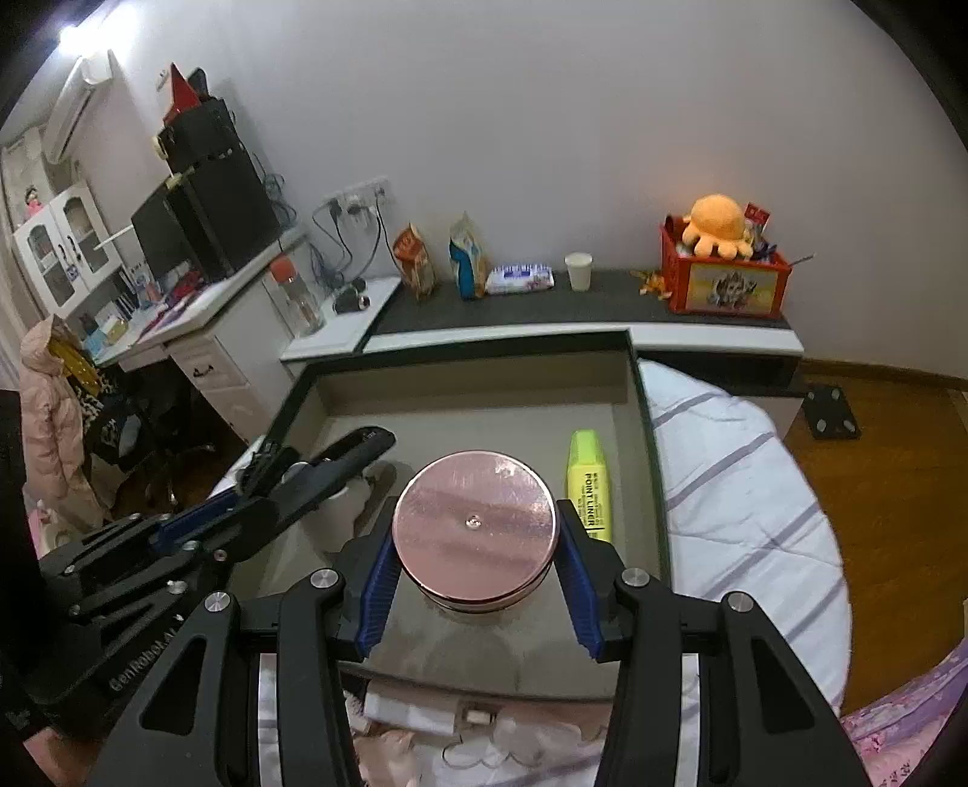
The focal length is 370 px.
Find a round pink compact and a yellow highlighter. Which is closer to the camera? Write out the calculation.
Round pink compact: pixel (475, 520), depth: about 9.8 cm
Yellow highlighter: pixel (586, 457), depth: about 23.3 cm
Compare the depths: 9.8 < 23.3
Closer: round pink compact
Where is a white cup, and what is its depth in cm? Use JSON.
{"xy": [579, 263], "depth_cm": 91.2}
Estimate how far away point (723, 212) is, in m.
0.634
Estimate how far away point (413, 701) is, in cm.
14.3
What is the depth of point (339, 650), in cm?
6.1
